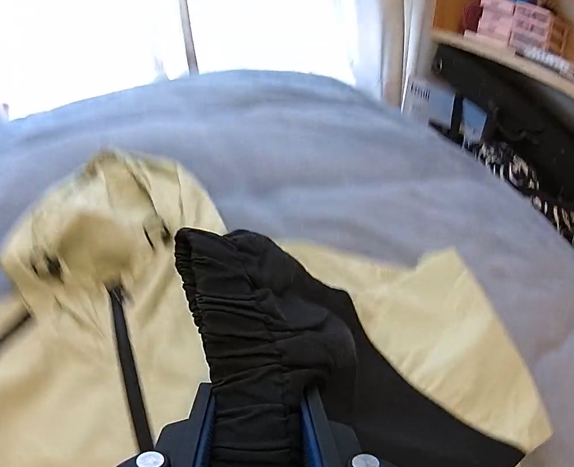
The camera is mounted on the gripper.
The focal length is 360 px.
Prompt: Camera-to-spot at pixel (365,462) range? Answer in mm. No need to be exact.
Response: 69 millimetres

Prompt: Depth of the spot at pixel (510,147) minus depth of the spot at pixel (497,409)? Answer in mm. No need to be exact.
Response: 686 millimetres

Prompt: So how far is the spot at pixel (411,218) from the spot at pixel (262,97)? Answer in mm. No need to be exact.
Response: 520 millimetres

